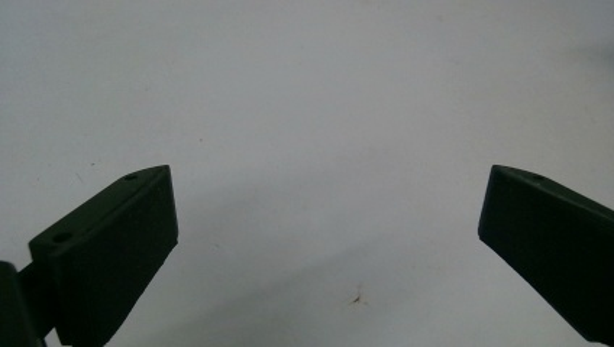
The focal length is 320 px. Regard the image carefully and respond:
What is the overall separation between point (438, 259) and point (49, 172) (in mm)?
211

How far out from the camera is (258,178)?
179 millimetres

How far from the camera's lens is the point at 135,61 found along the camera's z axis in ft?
0.672

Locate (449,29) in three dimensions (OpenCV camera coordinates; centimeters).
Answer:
(13.7, -13.9, 30.0)

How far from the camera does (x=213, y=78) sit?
211mm

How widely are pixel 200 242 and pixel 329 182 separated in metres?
0.079

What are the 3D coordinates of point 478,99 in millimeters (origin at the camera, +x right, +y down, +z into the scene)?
(141, -61, 257)

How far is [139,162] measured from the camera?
17.0 cm

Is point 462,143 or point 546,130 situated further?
point 546,130

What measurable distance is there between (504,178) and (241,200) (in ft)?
0.407

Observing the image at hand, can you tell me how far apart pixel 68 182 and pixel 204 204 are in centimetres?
6.8

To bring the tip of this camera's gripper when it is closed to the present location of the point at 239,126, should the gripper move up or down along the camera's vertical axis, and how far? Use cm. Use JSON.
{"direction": "up", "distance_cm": 3.1}

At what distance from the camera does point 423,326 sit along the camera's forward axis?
15.7 cm

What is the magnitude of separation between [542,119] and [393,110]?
0.137m

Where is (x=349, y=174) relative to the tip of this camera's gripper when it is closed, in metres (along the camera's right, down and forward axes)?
(0.016, -0.002, 0.083)

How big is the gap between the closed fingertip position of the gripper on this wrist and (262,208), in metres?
0.070

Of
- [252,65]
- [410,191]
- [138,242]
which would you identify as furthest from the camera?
[252,65]

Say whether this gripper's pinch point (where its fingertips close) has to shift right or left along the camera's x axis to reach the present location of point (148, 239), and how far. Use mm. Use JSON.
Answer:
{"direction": "left", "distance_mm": 50}

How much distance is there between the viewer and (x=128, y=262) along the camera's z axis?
71 mm

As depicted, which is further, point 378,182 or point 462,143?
point 462,143

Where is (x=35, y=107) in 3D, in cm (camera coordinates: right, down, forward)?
(-15.2, -3.7, 17.4)

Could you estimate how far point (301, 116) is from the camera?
0.688 feet

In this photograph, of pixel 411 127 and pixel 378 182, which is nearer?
pixel 378 182

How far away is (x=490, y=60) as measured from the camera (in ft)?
0.947

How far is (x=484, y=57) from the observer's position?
288 mm

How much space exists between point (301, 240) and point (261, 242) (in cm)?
2.1

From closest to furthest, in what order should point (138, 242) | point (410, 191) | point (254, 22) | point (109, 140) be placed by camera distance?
point (138, 242), point (109, 140), point (410, 191), point (254, 22)
